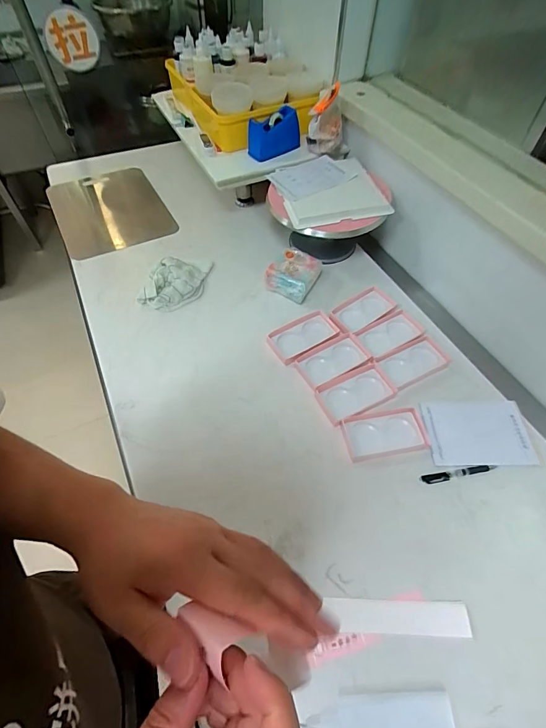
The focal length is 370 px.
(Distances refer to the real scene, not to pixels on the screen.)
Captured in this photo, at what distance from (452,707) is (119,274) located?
3.320 ft

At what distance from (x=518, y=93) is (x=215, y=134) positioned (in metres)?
0.966

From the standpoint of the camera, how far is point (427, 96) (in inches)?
35.89

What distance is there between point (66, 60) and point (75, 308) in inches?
52.25

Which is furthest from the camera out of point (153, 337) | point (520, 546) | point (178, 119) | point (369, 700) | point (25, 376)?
point (25, 376)

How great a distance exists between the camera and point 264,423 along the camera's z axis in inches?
28.29

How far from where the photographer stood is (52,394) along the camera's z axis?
205.1 cm

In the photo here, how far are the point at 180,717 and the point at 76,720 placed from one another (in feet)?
0.484

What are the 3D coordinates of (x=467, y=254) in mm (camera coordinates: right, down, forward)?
(479, -270, 921)

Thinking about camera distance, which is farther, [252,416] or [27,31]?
[27,31]

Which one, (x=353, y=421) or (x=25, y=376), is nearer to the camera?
(x=353, y=421)

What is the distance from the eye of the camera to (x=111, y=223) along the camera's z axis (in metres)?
1.411

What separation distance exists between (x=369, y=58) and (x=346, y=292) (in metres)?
0.634

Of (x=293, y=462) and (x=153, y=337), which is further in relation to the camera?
(x=153, y=337)

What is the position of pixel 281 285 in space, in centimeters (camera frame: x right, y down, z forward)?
(2.1, -18.6, 88.5)

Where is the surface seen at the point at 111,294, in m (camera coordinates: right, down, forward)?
(-0.393, -0.167, 0.905)

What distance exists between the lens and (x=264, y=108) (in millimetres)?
963

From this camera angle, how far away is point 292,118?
940mm

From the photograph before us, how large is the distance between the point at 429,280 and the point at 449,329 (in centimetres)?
14.6

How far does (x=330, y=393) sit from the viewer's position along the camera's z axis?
739mm

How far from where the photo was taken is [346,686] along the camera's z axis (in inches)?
19.40

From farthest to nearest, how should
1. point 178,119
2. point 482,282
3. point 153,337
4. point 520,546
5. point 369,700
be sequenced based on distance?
1. point 178,119
2. point 482,282
3. point 153,337
4. point 520,546
5. point 369,700

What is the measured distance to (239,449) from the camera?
0.696 m
